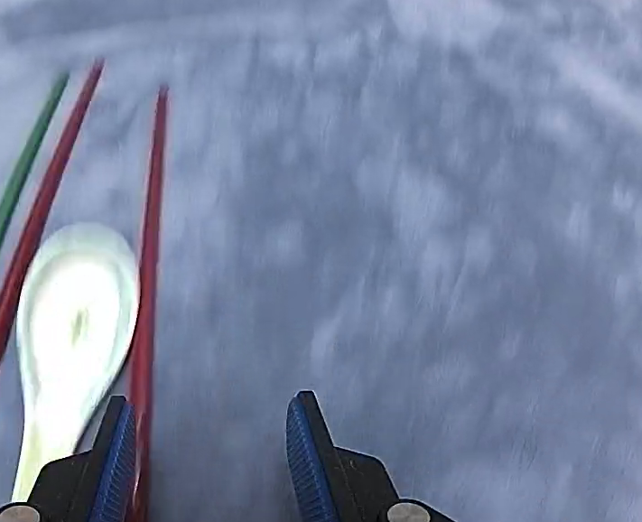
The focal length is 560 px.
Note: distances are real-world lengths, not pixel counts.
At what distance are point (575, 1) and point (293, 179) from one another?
8.96 inches

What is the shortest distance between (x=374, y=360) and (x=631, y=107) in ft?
0.63

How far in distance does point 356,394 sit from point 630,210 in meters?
0.14

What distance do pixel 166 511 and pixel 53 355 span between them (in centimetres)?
6.0

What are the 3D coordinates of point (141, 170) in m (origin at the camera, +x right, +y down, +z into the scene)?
(-0.068, -0.035, 0.206)

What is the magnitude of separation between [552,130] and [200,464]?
7.72 inches

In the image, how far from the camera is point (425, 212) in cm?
20.2

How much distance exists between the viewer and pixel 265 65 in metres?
0.24

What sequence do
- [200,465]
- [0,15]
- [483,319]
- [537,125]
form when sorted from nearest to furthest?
[200,465] → [483,319] → [537,125] → [0,15]

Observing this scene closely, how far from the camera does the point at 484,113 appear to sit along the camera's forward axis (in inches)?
9.09

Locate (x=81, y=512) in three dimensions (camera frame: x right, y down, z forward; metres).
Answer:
(-0.037, 0.041, 0.077)

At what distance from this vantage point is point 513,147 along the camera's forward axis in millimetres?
222

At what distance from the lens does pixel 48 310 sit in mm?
161

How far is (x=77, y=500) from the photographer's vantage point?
0.262 feet

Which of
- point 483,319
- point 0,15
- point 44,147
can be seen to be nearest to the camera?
point 483,319

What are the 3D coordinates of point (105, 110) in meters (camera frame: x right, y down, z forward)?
(-0.090, -0.065, 0.220)

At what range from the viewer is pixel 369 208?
7.94 inches

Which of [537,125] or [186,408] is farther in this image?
[537,125]

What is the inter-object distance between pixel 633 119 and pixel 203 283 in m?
0.22

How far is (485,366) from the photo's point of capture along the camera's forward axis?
17.4cm

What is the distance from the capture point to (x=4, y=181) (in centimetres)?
19.8

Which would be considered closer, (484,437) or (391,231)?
(484,437)

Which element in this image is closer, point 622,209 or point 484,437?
point 484,437
